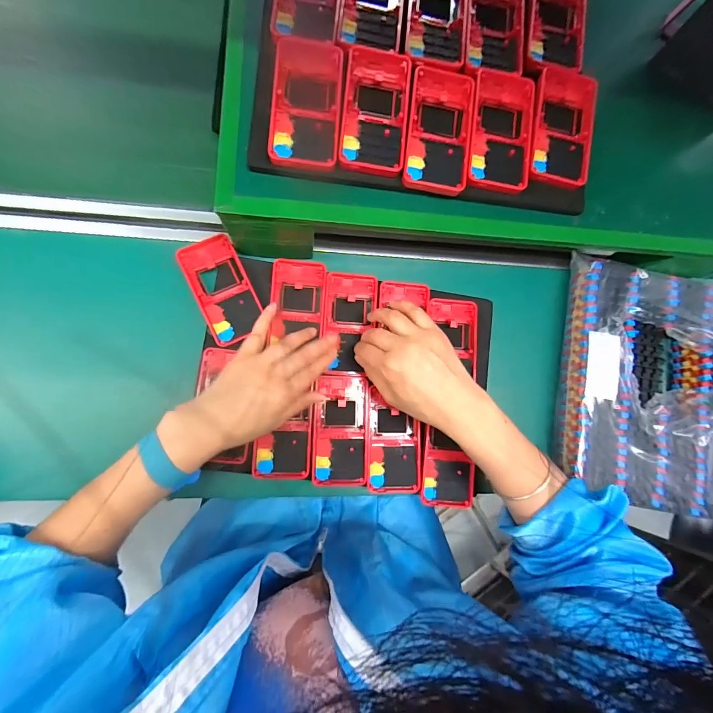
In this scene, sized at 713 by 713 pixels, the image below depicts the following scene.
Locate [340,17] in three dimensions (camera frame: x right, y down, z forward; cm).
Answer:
(-1.6, -33.7, 35.1)

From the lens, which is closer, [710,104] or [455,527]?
[710,104]

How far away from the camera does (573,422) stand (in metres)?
0.435

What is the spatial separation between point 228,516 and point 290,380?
0.762 feet

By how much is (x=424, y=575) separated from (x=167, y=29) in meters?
2.142

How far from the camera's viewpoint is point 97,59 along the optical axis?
150.6 cm

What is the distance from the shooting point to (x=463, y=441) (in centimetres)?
34.0

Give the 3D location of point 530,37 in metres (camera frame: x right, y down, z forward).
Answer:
(0.191, -0.350, 0.388)

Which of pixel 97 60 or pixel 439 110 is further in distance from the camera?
pixel 97 60

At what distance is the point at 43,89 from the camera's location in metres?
1.480

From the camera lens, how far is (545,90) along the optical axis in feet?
1.226

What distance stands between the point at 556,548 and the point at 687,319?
359 millimetres

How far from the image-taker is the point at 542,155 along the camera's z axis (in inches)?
14.51

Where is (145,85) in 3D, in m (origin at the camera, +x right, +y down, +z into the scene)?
(-0.987, -1.271, 1.656)

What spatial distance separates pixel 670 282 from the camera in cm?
47.4

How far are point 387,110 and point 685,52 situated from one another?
0.350m

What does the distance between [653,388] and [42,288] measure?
85.6cm

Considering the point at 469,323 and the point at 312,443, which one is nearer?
the point at 312,443

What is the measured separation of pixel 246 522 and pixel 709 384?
0.608m

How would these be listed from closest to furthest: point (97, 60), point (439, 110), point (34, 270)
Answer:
1. point (439, 110)
2. point (34, 270)
3. point (97, 60)

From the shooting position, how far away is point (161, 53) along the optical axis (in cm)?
155.6

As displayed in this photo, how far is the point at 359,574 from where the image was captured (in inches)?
13.20

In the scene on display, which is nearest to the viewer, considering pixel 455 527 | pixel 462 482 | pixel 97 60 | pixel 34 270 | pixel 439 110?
pixel 439 110
